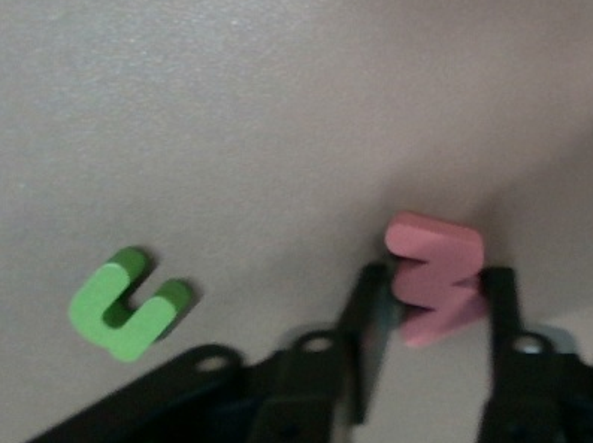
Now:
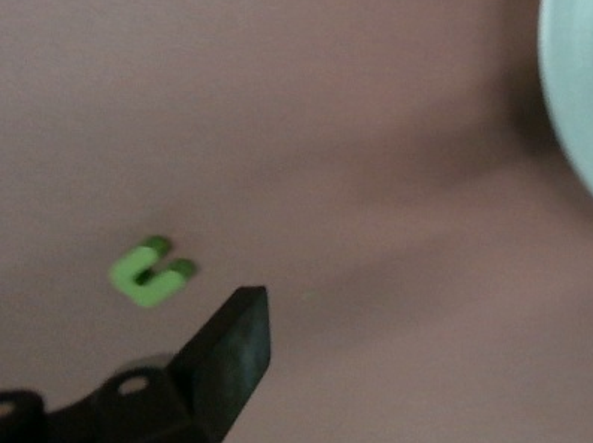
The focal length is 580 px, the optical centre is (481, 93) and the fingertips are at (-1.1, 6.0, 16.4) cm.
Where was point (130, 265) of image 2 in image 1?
[98, 298]
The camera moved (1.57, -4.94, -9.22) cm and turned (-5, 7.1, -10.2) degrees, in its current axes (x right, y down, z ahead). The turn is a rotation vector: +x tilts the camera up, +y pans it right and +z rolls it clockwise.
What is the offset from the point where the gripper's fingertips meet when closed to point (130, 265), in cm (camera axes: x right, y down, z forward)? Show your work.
Same point in image 1: (98, 298)
Lens distortion: small
Without the rotation = (98, 298) rotated by (5, -7.1, 10.2) degrees = (-34, 178)
Disparity in x = -34 − 130 = -164 px
Pixels from centre = -34 − 481 = -515 px
Depth = (focal length × move right − pixels from centre × move ahead) ÷ disparity = (580 × 1.57 − (-515) × (-9.22)) ÷ (-164) = (910.6 − 4748.3) ÷ (-164) = -3837.7 ÷ (-164) = 23.4 cm
Right of the camera ≈ -14.4 cm
Down from the camera ≈ 7.1 cm
Offset = (right, down, depth) − fingertips = (-14.4, 7.1, 23.4) − (-1.1, 6.0, 16.4) = (-13.3, 1.1, 7.0) cm
Would closing now pinch that exact spot? no
